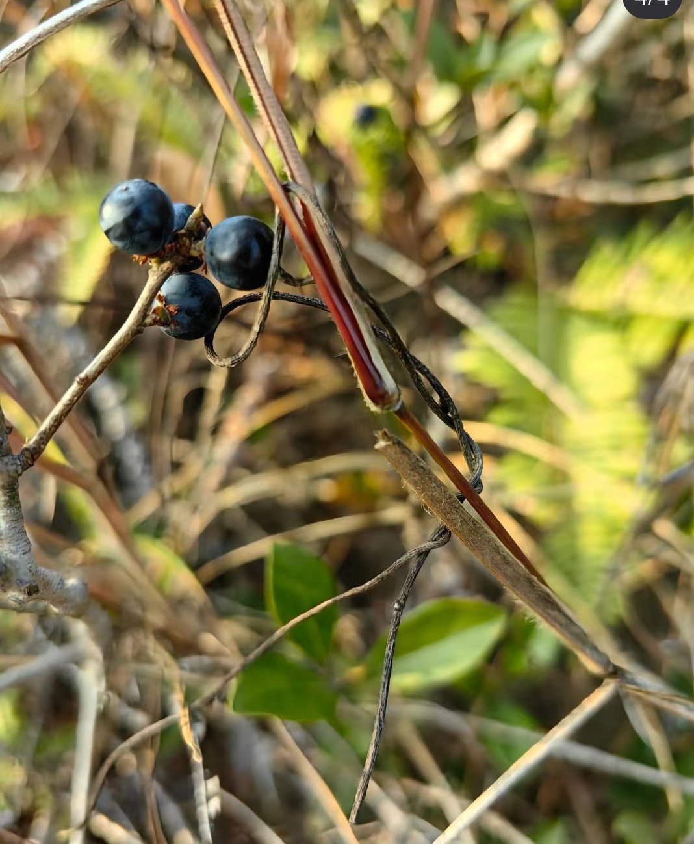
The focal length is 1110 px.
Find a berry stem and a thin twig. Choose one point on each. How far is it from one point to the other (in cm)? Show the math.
Berry stem: at (97, 364), depth ≈ 9.8 cm
Thin twig: at (241, 667), depth ≈ 13.1 cm
Offset in the image plane ≈ 3.5 cm
Depth offset = 13.1 - 9.8 = 3.3 cm
Straight-line distance = sqrt(offset in the image plane^2 + depth offset^2) = sqrt(3.5^2 + 3.3^2) = 4.8 cm
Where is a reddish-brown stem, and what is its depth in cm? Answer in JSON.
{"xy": [465, 489], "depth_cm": 10.2}
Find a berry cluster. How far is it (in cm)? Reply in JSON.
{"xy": [198, 246], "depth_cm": 10.3}
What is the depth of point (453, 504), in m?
0.10
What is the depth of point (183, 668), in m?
0.17
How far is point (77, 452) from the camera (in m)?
0.15
